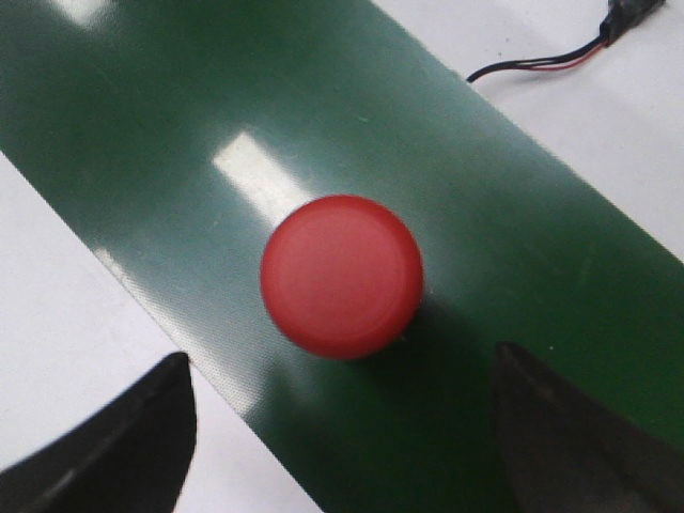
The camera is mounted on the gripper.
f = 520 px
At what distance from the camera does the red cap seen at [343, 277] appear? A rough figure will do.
The distance from the camera to the red cap seen at [343, 277] is 118 millimetres.
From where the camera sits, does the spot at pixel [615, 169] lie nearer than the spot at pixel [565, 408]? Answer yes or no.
No
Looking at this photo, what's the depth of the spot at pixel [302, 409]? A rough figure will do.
The spot at pixel [302, 409] sits 189 millimetres from the camera.
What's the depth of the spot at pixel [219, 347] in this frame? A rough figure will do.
Looking through the camera, the spot at pixel [219, 347] is about 196 millimetres away.
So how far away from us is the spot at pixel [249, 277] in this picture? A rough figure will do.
As far as I can tell, the spot at pixel [249, 277] is 200 millimetres from the camera.
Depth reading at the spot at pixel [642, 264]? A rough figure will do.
Measured from the camera, the spot at pixel [642, 264] is 183 millimetres away.
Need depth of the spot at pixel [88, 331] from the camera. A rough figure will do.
The spot at pixel [88, 331] is at a depth of 277 millimetres.
